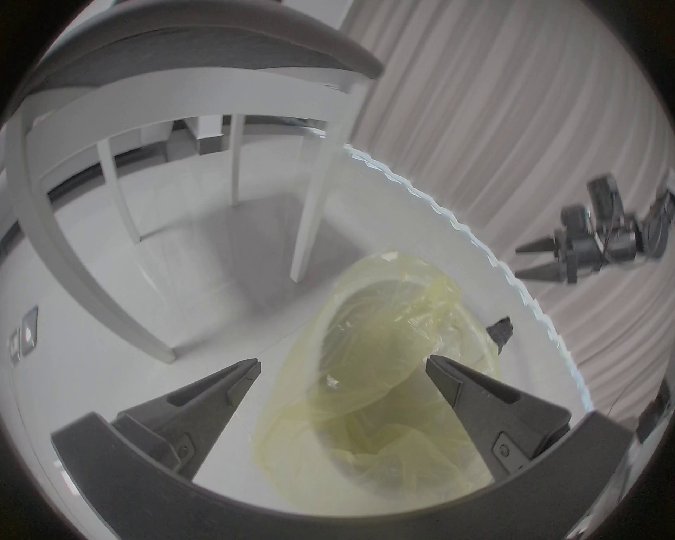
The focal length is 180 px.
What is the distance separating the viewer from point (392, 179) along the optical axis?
130.8 cm

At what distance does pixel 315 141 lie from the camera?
54.42 inches

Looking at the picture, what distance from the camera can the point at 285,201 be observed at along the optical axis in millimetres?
655

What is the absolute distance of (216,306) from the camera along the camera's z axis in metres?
0.346

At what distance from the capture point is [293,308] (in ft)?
1.331

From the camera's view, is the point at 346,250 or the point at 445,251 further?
the point at 445,251

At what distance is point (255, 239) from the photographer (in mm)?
495

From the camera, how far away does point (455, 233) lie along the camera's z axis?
3.436ft

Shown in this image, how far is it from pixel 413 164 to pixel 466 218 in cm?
57.6

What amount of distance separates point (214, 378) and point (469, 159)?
1476 mm

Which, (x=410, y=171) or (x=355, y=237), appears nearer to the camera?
(x=355, y=237)

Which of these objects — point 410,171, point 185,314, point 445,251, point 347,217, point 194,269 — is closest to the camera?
point 185,314

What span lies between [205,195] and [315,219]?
53.2cm

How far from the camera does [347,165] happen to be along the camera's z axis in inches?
46.29

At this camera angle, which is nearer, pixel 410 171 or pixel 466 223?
pixel 466 223

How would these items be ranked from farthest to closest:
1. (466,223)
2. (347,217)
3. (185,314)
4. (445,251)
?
(466,223) → (445,251) → (347,217) → (185,314)

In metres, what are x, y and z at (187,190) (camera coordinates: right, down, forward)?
(-0.572, -0.308, 0.533)

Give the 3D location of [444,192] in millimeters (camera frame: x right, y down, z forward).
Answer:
(770, -572, 1142)

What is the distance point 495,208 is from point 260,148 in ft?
5.126

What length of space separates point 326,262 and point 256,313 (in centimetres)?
24.4

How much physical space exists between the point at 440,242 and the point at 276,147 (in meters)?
1.163

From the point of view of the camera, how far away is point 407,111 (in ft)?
3.425

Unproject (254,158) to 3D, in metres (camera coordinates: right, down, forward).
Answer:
(-0.453, -0.613, 0.836)
